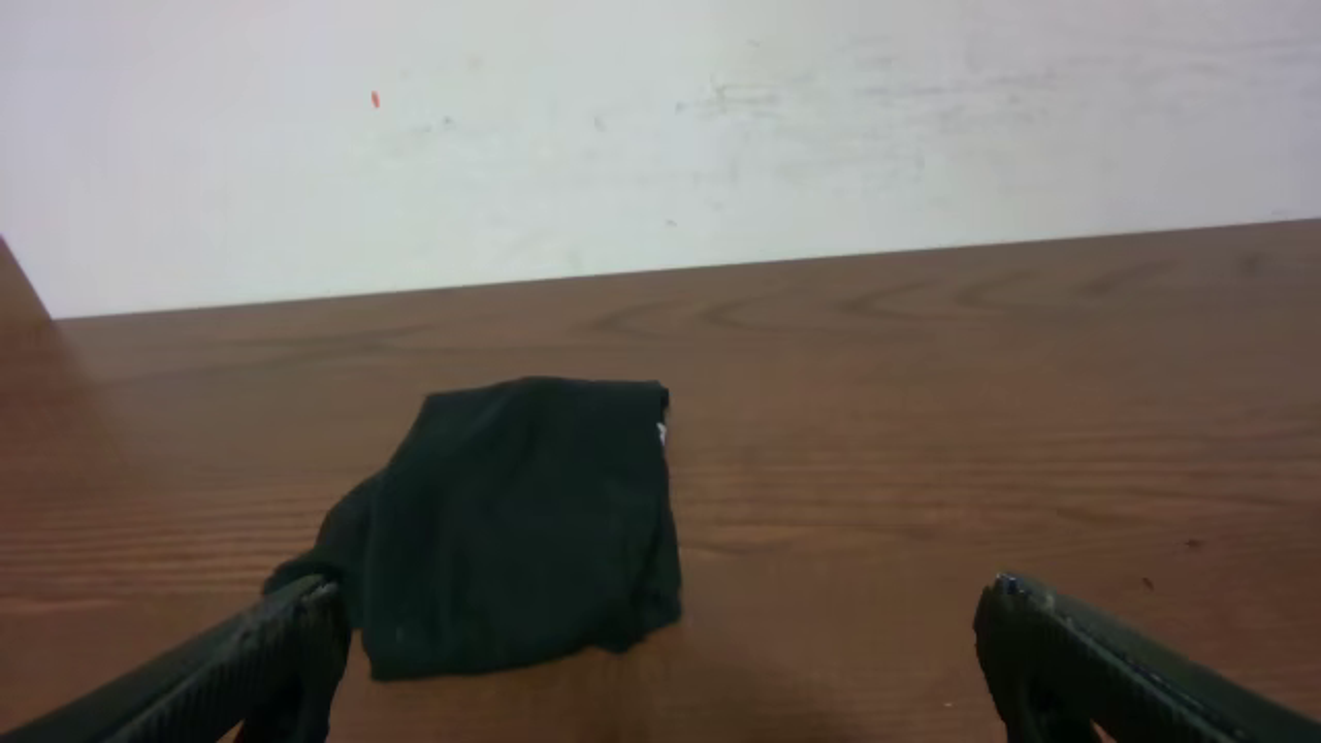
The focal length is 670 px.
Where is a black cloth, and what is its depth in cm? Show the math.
Pixel: (498, 547)
Edge pixels: (319, 540), (668, 511)
Size in the image = √((668 - 319)² + (540 - 511)²) = 350 px
Actual size ≈ 16.8 cm
Distance from the camera = focal length · actual size / size in the image = 670 · 16.8 / 350 = 32.2 cm
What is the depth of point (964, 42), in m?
0.52
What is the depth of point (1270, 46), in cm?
53.1
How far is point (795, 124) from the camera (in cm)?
54.4
